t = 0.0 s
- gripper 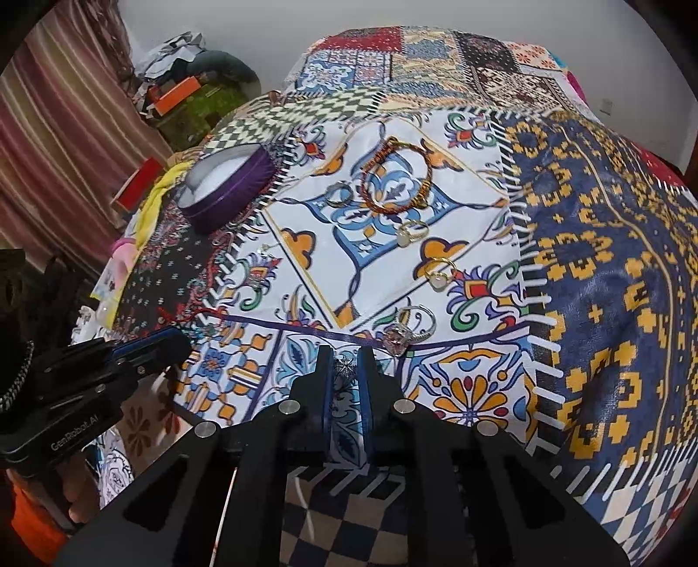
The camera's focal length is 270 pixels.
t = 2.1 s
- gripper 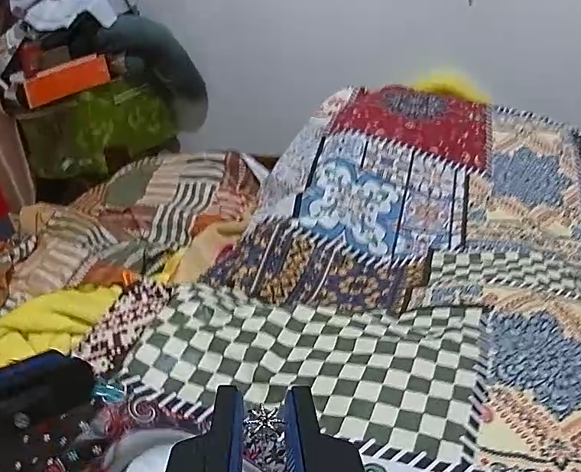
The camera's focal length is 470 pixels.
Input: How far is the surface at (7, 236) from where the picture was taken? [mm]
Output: ~1055 millimeters
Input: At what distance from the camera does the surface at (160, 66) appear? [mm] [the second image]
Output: ~1535 millimeters
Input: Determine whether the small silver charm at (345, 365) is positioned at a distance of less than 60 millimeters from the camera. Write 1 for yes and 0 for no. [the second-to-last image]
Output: 0
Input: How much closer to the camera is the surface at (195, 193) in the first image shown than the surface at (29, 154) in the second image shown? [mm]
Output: 1355 millimeters
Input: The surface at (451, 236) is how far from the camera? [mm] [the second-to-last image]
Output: ~155 millimeters
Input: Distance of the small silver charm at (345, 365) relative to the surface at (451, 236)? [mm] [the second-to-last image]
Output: ~100 millimeters
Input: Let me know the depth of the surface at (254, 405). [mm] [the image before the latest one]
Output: ~124 millimeters
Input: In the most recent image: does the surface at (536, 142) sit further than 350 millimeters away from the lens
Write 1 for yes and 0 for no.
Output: 1
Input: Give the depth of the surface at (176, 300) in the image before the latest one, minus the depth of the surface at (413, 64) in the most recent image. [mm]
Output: -1189 millimeters
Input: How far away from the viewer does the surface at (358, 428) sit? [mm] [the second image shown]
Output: ~256 millimeters
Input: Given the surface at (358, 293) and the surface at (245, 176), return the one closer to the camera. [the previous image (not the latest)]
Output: the surface at (358, 293)
